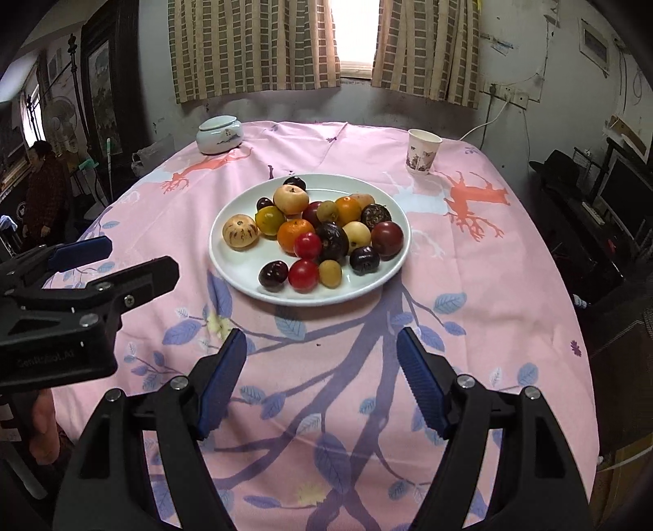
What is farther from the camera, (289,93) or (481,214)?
(289,93)

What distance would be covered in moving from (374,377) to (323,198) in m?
0.27

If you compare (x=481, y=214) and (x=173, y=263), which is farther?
(x=481, y=214)

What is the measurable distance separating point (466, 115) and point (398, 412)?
4.069 feet

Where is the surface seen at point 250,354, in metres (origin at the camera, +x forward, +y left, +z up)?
(0.223, 0.070, -0.084)

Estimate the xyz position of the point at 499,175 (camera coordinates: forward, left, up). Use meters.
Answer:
(0.489, -0.445, 0.230)

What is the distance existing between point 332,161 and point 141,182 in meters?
0.48

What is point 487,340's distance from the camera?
0.22 m

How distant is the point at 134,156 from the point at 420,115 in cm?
156.5

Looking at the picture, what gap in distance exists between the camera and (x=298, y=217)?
324 mm

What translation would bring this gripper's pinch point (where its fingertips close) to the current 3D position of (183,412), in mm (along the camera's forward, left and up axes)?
(-69, 46, -10)

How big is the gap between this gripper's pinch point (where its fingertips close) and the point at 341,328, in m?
0.12

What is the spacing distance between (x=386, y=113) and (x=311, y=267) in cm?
108.3

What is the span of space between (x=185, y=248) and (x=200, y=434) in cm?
32.5

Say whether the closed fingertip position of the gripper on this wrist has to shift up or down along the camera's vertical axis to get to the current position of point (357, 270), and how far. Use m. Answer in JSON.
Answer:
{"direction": "up", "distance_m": 0.033}

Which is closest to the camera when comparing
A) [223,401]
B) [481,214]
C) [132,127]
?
[223,401]

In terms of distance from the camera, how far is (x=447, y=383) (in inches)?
2.98

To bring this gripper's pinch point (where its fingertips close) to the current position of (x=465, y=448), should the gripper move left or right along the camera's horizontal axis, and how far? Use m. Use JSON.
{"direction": "right", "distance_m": 0.036}

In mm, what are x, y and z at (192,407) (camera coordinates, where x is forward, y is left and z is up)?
(64, 43, -46)

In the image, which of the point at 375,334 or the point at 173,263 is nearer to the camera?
the point at 173,263

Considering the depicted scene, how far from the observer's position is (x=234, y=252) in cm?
30.8

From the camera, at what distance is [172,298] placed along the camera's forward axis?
266mm

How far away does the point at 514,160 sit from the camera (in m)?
0.93

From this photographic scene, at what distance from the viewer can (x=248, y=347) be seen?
230 mm

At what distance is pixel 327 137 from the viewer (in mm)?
599

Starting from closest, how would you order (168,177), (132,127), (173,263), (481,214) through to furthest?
(173,263) → (481,214) → (168,177) → (132,127)

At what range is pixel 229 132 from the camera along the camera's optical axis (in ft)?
1.83
